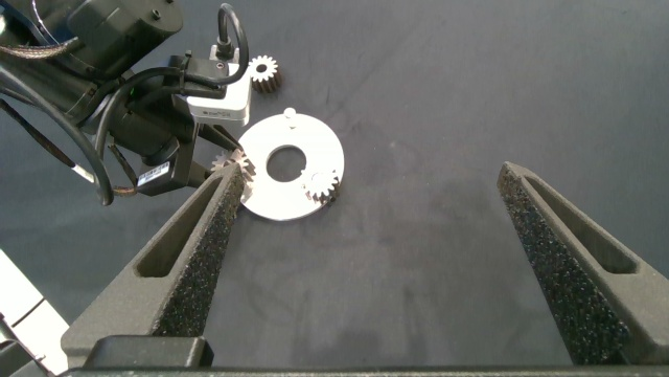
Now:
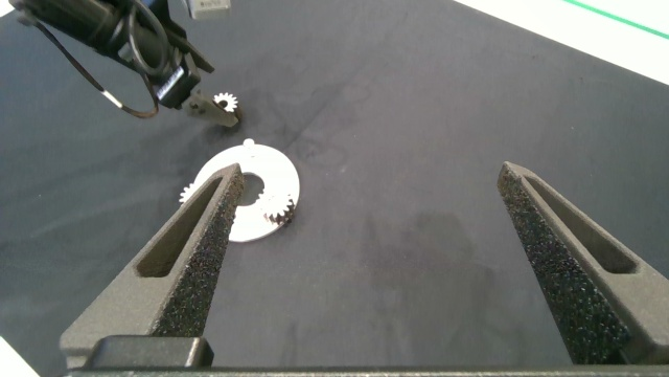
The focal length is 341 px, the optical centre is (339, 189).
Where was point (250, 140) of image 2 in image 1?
[291, 109]
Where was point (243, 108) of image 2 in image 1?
[282, 72]
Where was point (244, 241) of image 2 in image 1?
[284, 220]
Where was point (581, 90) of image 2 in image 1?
out of view
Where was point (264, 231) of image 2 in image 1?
[306, 211]
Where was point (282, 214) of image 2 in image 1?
[327, 193]
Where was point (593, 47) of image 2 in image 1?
out of view
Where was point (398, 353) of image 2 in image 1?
[450, 350]
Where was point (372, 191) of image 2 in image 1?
[425, 169]
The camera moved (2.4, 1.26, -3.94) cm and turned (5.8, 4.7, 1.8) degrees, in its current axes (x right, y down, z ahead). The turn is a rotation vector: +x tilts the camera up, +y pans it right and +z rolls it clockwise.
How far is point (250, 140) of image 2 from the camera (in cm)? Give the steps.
Match in image 1: (291, 109)
Lens distortion: small
Without the rotation = (291, 109) rotated by (-5.8, -4.7, -1.8) degrees = (261, 146)
Disparity in x = 261 - 250 = 11 px
Pixels from centre = 261 - 339 = -78 px
Depth = (focal length * move right - pixels from centre * move ahead) / disparity = (341 * 2.4 - (-78) * (-3.94)) / 11 = (818.4 - 307.32) / 11 = 511.08 / 11 = 46.5 cm
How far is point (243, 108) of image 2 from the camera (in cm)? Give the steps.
Match in image 1: (282, 72)
Lens distortion: small
Without the rotation = (282, 72) rotated by (-5.8, -4.7, -1.8) degrees = (252, 110)
Disparity in x = 252 - 243 = 9 px, too small to triangulate
Estimated depth ≈ 50.9 cm
